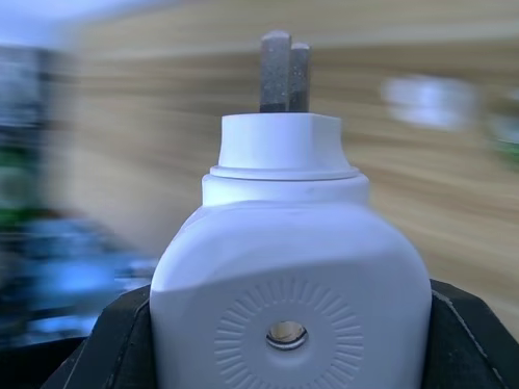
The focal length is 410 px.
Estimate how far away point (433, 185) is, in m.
0.257
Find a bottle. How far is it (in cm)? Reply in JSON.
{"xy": [290, 295], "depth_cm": 7.8}
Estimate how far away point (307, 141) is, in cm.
7.8
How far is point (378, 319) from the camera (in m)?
0.078
